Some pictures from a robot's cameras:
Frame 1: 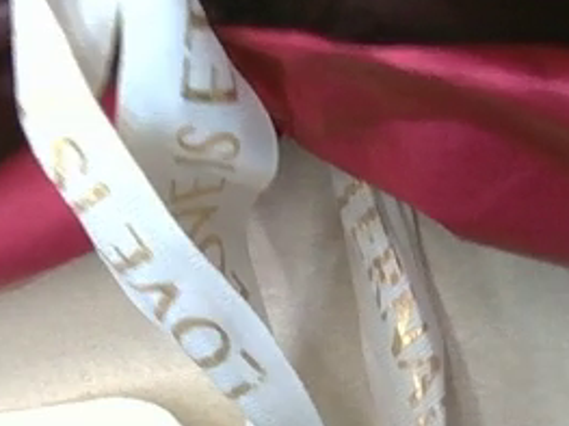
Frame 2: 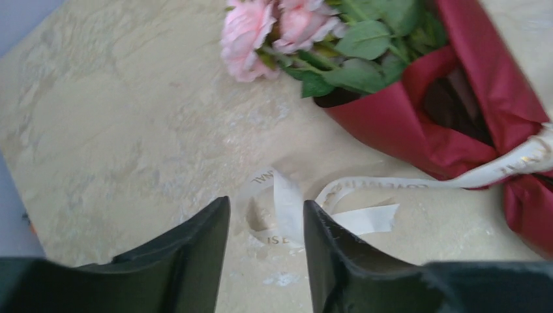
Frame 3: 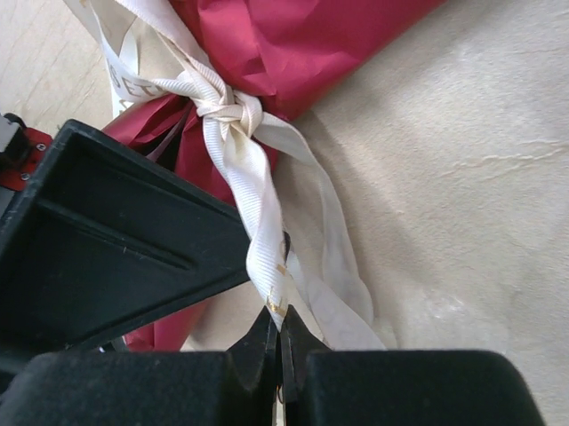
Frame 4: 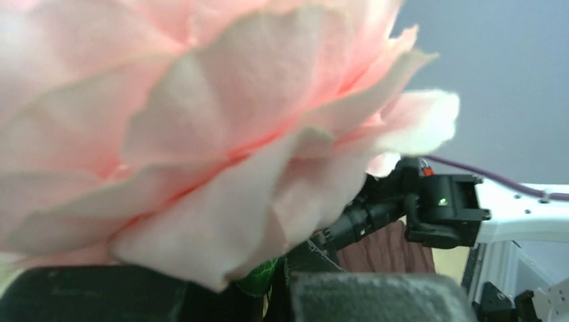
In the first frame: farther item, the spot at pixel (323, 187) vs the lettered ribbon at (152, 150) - The spot at pixel (323, 187)
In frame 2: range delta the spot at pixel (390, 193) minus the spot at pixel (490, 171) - 65 millimeters
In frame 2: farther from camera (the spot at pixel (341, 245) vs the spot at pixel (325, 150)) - The spot at pixel (325, 150)
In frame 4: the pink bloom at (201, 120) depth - 61 millimeters
